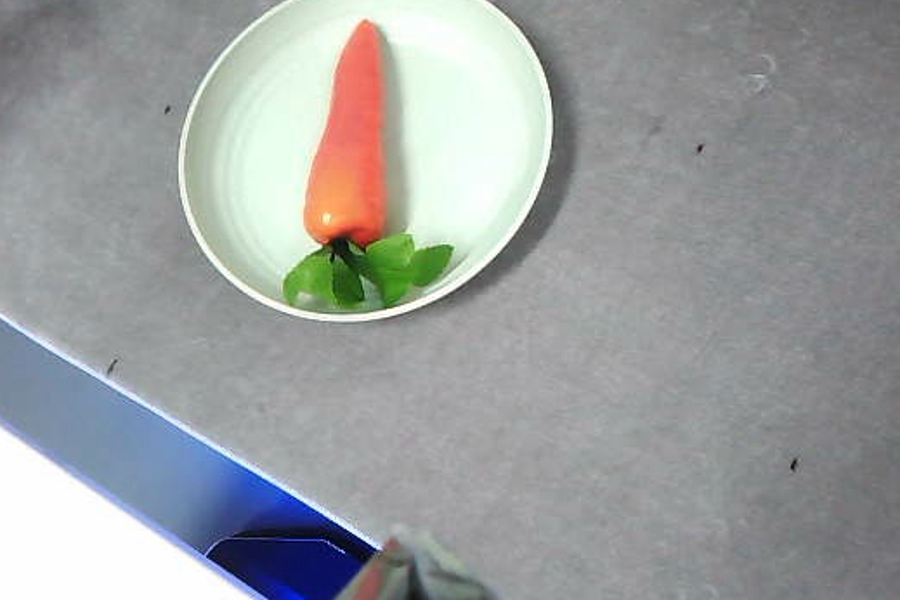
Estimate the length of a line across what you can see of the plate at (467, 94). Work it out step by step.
Actual size ≈ 19.9 cm
Edge pixels: (179, 155), (548, 155)
Size in the image = 548 − 179 = 369 px
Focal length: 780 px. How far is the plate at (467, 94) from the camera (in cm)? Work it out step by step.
Depth = focal length × actual size / size in the image = 780 × 19.9 / 369 = 42.1 cm
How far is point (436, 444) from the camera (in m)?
0.38
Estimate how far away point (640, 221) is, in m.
0.39
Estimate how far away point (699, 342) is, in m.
0.37
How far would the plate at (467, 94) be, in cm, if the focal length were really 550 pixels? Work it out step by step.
Depth = focal length × actual size / size in the image = 550 × 19.9 / 369 = 29.7 cm
